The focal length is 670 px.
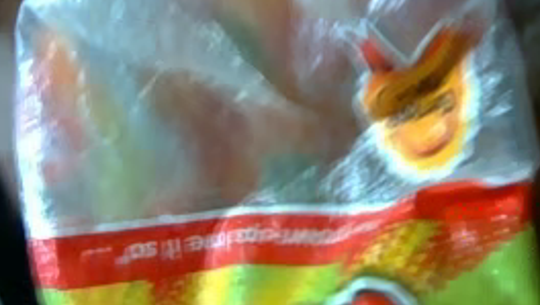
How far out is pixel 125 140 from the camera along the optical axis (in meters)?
0.12

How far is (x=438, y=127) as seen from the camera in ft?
0.30

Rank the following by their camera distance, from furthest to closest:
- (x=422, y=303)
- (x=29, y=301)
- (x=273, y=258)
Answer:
1. (x=29, y=301)
2. (x=273, y=258)
3. (x=422, y=303)

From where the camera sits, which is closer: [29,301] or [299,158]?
[299,158]

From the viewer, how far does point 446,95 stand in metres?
0.09

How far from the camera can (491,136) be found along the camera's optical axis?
0.284 feet

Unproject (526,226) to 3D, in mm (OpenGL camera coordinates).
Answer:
(35, -10, -85)

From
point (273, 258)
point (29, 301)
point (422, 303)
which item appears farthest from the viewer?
point (29, 301)

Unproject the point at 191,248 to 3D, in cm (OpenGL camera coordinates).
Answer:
(-1.2, -1.5, -11.1)

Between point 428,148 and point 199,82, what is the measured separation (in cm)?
4.0

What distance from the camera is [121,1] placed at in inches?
4.37

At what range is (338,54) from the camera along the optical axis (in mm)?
100

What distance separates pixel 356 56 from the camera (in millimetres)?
97

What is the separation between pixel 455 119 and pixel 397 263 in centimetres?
2.1

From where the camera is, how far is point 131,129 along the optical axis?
116mm

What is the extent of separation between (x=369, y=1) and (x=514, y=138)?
0.03m

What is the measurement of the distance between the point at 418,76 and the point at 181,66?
0.04m

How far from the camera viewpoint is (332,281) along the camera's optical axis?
0.305 ft

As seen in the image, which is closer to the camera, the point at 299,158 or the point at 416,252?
the point at 416,252

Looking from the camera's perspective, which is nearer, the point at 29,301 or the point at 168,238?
the point at 168,238

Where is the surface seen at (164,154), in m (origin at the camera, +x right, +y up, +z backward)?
(-0.016, 0.000, -0.114)

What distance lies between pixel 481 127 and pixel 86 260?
66mm
